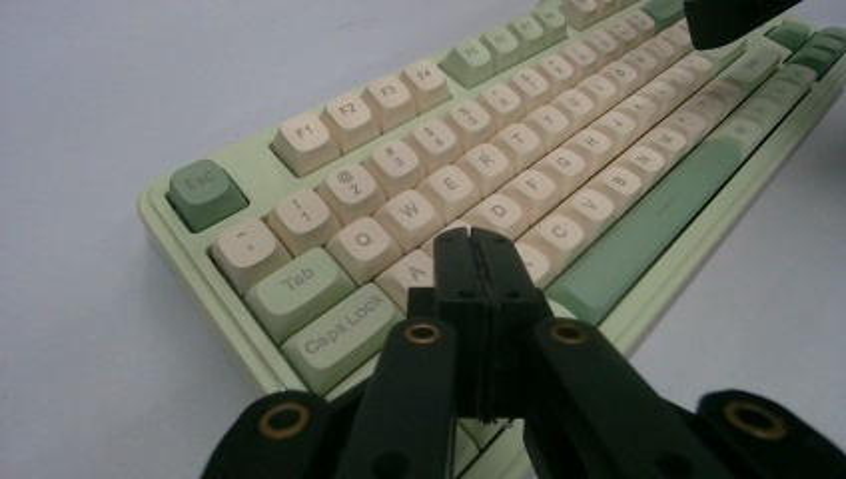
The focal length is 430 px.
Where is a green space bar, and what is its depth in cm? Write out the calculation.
Pixel: (595, 284)
Edge pixels: (632, 208), (668, 244)
Span in the image = √((668 - 632)² + (244 - 208)²) = 51 px
Physical span ≈ 1.7 cm
Depth = focal length · physical span / span in the image = 430 · 1.7 / 51 = 14.3 cm
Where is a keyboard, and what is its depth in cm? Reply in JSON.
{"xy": [589, 138], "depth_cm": 17.4}
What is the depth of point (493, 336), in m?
0.07
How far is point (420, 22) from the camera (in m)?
0.27
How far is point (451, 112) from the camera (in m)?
0.17
